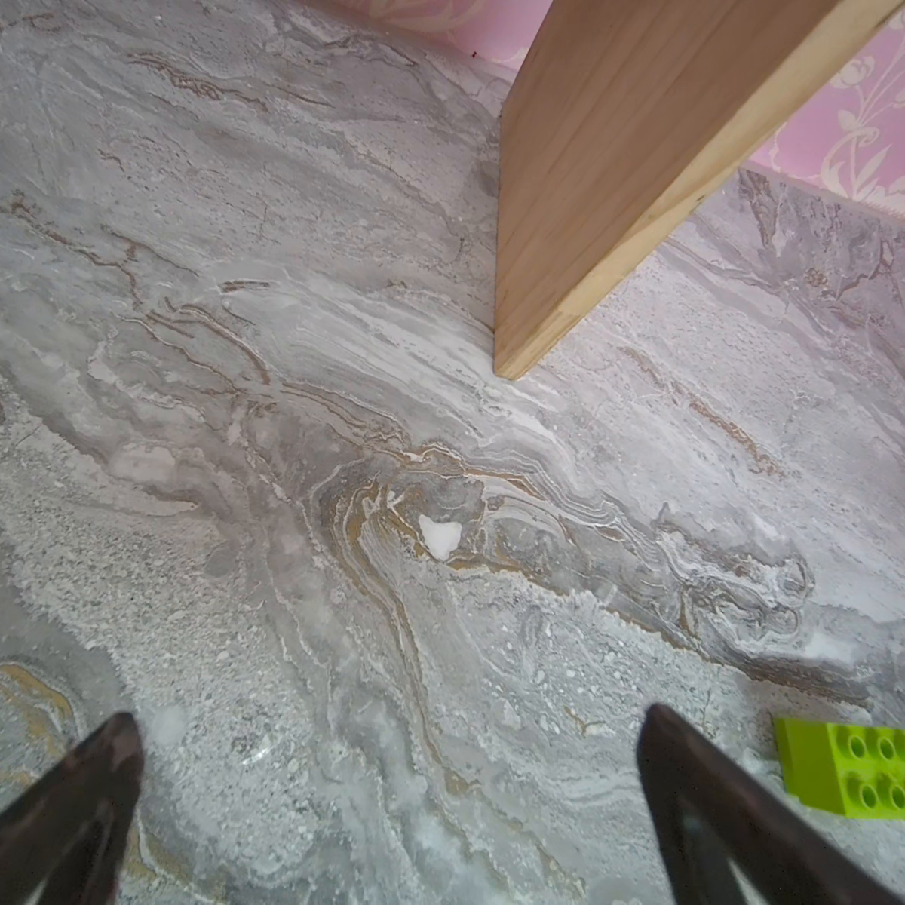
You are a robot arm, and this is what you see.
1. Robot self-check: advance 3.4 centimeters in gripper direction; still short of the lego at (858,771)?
Yes.
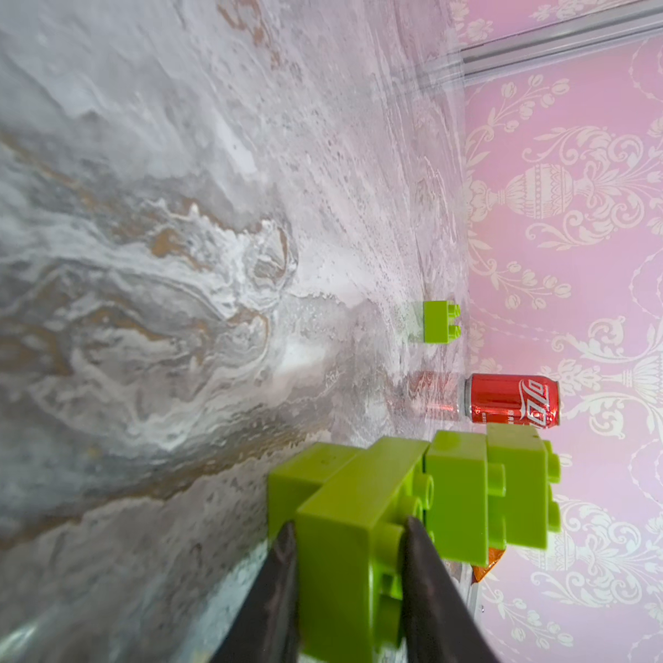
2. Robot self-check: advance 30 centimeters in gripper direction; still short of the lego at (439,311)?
No.
